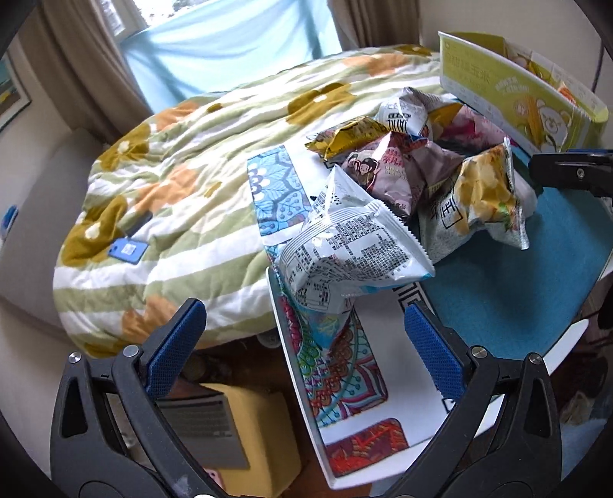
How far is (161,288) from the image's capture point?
1.641 ft

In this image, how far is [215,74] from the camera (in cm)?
102.5

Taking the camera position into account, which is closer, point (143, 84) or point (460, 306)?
point (460, 306)

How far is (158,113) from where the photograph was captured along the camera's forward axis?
0.88m

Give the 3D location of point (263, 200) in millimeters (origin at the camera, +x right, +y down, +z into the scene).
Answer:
(-53, -42, 284)

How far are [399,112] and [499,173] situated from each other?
0.12 m

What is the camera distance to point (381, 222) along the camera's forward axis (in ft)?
0.48

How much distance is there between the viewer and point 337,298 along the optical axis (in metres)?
0.15

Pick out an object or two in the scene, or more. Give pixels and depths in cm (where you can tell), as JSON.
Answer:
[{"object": "pink monkey bag", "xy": [386, 172], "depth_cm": 17.1}, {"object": "yellow stool", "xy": [271, 440]}, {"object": "silver-white bag", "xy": [344, 253], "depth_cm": 13.8}, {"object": "yellow chips bag", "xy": [482, 199], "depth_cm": 14.2}]

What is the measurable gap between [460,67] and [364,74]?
24.21 inches

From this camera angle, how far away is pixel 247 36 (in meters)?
0.92

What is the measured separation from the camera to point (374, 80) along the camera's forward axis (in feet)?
2.38

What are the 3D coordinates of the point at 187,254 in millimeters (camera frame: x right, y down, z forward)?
(-299, 49, 535)

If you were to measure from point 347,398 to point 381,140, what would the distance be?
21.4 centimetres

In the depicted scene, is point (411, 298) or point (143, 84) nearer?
point (411, 298)

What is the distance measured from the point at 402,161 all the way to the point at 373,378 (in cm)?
17.5

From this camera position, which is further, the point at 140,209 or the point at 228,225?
the point at 140,209

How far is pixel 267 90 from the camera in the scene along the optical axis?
846 mm
